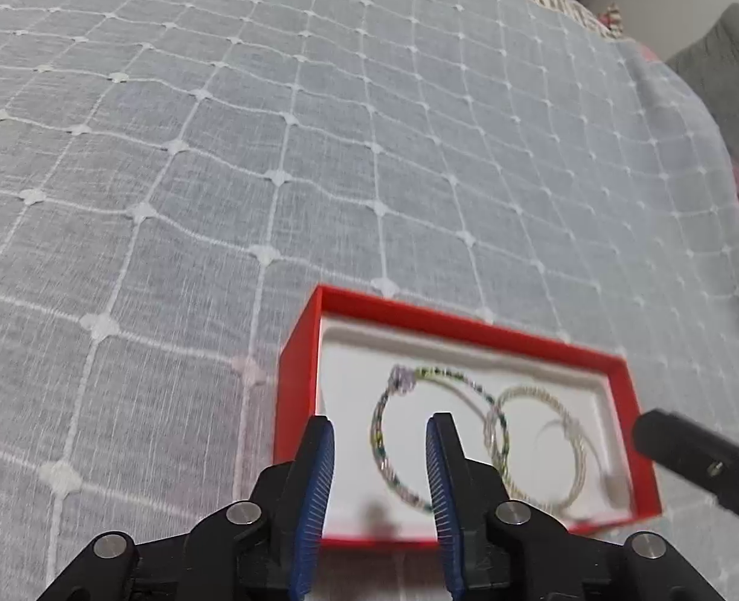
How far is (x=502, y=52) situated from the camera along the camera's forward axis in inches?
22.78

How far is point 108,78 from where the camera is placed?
27.5 centimetres

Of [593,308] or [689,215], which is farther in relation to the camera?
[689,215]

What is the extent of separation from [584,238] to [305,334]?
1.197 feet

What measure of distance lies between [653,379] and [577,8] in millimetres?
807

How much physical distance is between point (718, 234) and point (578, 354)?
21.04 inches

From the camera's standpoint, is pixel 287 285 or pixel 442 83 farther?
pixel 442 83

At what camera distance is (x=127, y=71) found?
0.945 ft

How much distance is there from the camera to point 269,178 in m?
0.276

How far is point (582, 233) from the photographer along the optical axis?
42.8 centimetres

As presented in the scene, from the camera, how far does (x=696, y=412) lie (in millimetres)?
327

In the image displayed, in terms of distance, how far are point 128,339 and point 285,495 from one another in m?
0.129

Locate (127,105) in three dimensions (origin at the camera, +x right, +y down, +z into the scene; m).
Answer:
(-0.176, -0.141, 0.265)

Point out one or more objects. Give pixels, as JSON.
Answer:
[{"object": "clear beaded bracelet", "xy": [572, 430]}, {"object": "red box", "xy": [297, 376]}, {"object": "green beaded bracelet", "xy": [385, 444]}]

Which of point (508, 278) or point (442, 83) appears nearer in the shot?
point (508, 278)

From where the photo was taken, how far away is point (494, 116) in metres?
0.515

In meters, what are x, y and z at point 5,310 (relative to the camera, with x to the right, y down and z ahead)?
(-0.170, 0.004, 0.155)

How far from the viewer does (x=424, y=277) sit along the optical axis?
0.914ft
